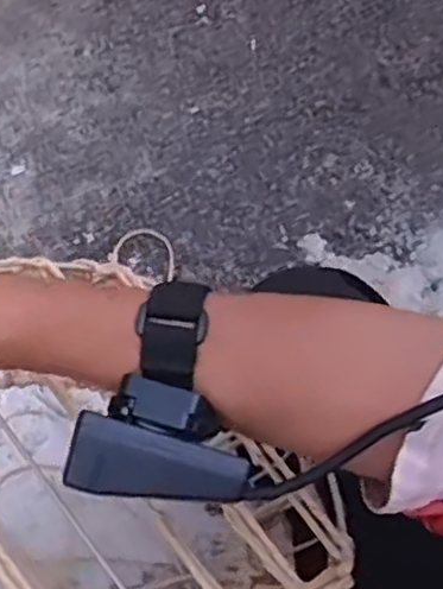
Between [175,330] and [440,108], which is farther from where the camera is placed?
[440,108]

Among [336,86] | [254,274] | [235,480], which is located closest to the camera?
[235,480]

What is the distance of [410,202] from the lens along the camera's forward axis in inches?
47.16

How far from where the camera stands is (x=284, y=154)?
119.3 centimetres

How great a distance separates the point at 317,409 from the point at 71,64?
42.31 inches

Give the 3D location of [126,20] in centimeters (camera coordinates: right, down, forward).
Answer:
(-16.2, -46.8, 132.8)

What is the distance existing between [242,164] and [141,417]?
0.896 m

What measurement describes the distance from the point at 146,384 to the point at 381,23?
120.4 centimetres

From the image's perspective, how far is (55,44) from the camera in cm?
129.5

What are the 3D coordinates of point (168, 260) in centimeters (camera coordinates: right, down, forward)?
(-7.4, -4.7, 109.5)

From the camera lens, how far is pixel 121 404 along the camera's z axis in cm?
31.5

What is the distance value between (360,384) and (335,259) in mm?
807

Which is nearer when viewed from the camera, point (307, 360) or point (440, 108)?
point (307, 360)

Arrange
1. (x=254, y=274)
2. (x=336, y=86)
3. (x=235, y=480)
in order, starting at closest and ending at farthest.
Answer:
1. (x=235, y=480)
2. (x=254, y=274)
3. (x=336, y=86)

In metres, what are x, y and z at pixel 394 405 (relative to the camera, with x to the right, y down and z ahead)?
(0.065, 0.042, 0.315)

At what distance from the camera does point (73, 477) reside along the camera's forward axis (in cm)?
31.1

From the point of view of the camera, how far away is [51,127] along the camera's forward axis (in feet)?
3.953

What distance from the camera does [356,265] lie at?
1.125m

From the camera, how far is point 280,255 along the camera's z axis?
1118 mm

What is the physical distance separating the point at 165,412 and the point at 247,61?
106.9 centimetres

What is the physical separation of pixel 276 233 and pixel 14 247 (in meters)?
0.366

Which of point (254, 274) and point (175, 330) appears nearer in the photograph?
point (175, 330)

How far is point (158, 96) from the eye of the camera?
4.045 ft
